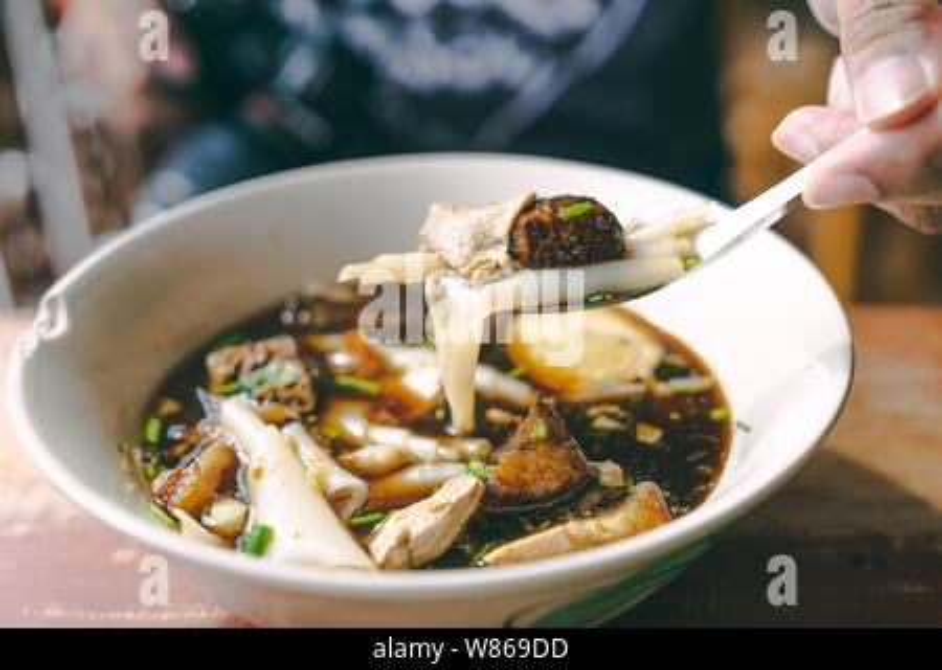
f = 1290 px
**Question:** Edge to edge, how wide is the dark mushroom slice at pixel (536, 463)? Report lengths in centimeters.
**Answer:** 2.2 cm.

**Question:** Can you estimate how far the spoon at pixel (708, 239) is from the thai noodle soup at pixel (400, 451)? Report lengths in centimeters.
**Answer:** 7.8 cm.

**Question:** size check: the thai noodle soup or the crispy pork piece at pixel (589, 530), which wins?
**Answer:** The thai noodle soup.

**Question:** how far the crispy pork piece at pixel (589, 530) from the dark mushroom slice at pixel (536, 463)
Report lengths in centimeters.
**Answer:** 2.2 cm.

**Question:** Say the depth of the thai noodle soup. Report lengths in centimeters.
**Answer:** 27.6 cm.

